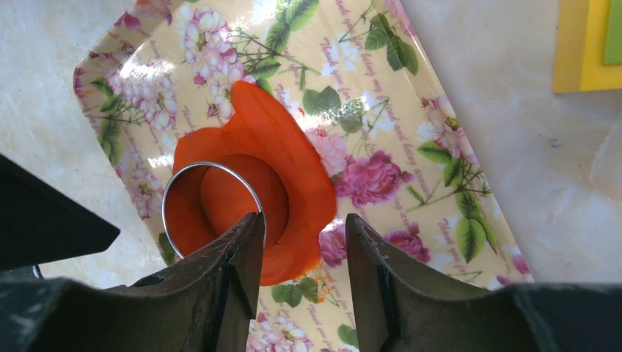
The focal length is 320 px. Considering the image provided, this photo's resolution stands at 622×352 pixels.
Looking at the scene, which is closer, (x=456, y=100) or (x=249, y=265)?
(x=249, y=265)

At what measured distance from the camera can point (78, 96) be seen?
0.726ft

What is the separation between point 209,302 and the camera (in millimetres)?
70

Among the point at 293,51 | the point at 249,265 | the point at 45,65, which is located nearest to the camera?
the point at 249,265

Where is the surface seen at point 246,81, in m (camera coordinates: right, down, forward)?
(-0.039, -0.058, 0.190)

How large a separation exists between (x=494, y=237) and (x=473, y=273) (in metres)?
0.03

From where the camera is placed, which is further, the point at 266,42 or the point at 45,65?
the point at 45,65

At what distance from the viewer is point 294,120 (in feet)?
0.61

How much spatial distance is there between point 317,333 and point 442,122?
15.7 cm

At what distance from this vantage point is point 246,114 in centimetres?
19.4

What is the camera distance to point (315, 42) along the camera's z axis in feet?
0.57

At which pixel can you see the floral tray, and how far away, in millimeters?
(139, 70), 216 millimeters

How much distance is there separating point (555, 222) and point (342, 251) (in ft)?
0.37

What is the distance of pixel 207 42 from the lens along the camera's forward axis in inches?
7.63

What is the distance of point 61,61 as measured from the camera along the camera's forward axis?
0.795ft

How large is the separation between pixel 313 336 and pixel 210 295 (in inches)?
6.68

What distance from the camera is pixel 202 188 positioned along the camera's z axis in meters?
0.21

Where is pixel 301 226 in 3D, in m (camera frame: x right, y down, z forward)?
(-0.006, 0.030, 0.197)
